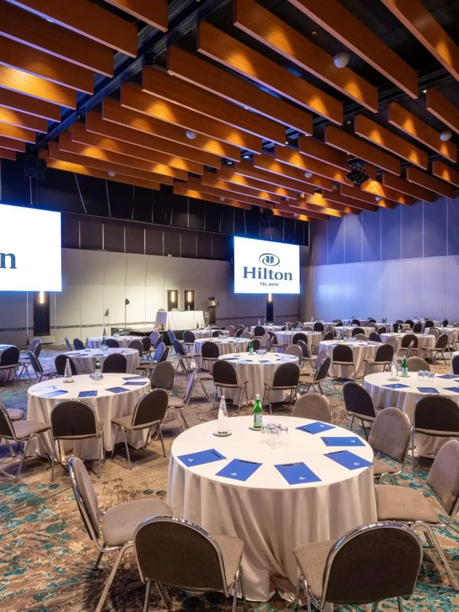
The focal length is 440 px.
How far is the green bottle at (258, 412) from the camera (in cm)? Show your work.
Opposite edges: (258, 394), (257, 429)
Actual size ≈ 27.5 cm
Size in pixels = √((258 − 257)² + (429 − 394)²) = 35 px
Depth = focal length × actual size ÷ size in pixels = 440 × 27.5 ÷ 35 = 345.7 cm
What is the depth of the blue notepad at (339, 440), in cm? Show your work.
Opposite edges: (322, 441), (361, 441)
Actual size ≈ 28.2 cm
Size in pixels = 361 − 322 = 39 px
Depth = focal length × actual size ÷ size in pixels = 440 × 28.2 ÷ 39 = 318.2 cm
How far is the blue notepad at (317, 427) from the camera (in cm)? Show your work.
Opposite edges: (296, 429), (333, 426)
Actual size ≈ 29.7 cm
Size in pixels = √((333 − 296)² + (429 − 426)²) = 37 px
Depth = focal length × actual size ÷ size in pixels = 440 × 29.7 ÷ 37 = 353.2 cm
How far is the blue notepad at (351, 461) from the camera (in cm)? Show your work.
Opposite edges: (324, 455), (372, 464)
Actual size ≈ 30.7 cm
Size in pixels = √((372 − 324)² + (464 − 455)²) = 49 px
Depth = focal length × actual size ÷ size in pixels = 440 × 30.7 ÷ 49 = 275.7 cm
